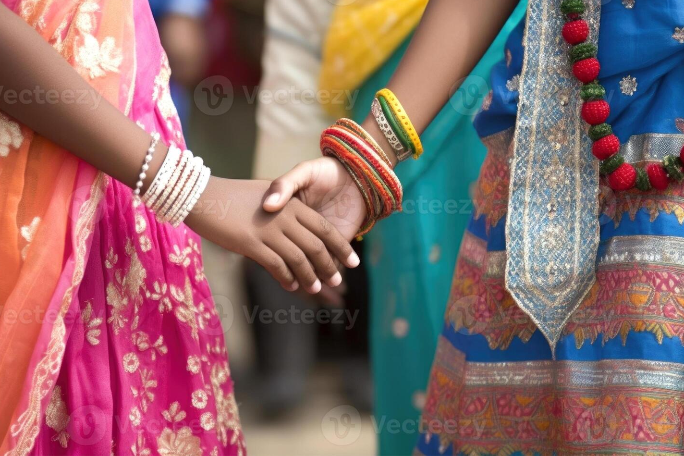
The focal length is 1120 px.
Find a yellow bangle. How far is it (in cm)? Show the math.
Position in the image: (402, 118)
Edges: (383, 88), (421, 153)
Size in the image = sqrt((421 - 383)**2 + (153 - 88)**2) = 75 px
True size ~ 6.0 cm
Depth = focal length * true size / size in the image = 1120 * 6.0 / 75 = 89.6 cm
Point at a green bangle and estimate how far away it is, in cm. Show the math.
Position in the image: (396, 124)
Edges: (377, 97), (413, 153)
Size in the image = sqrt((413 - 377)**2 + (153 - 97)**2) = 67 px
True size ~ 5.3 cm
Depth = focal length * true size / size in the image = 1120 * 5.3 / 67 = 88.6 cm
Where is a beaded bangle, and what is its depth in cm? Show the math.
Position in the image: (364, 169)
Edges: (337, 121), (390, 214)
Size in the image = sqrt((390 - 337)**2 + (214 - 121)**2) = 107 px
True size ~ 8.4 cm
Depth = focal length * true size / size in the image = 1120 * 8.4 / 107 = 87.9 cm
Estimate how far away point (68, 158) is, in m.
0.790
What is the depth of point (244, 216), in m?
0.840
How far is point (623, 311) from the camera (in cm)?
78.8
